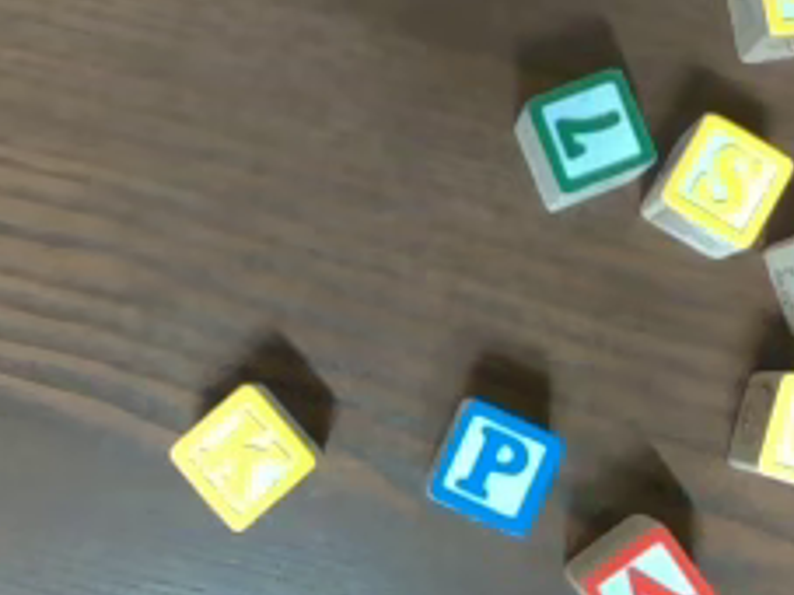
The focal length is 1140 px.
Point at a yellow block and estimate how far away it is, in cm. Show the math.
Location: (243, 456)
Endpoints: (200, 495), (289, 416)
Apparent size = sqrt((289 - 200)**2 + (495 - 416)**2) = 119 px
True size ~ 3.3 cm
Depth = focal length * true size / apparent size = 1140 * 3.3 / 119 = 31.6 cm
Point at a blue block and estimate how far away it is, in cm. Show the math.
Location: (501, 453)
Endpoints: (446, 446), (546, 489)
Apparent size = sqrt((546 - 446)**2 + (489 - 446)**2) = 109 px
True size ~ 3.1 cm
Depth = focal length * true size / apparent size = 1140 * 3.1 / 109 = 32.4 cm
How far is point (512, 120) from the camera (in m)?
0.358
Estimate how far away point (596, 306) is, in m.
0.355
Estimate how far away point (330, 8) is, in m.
0.358
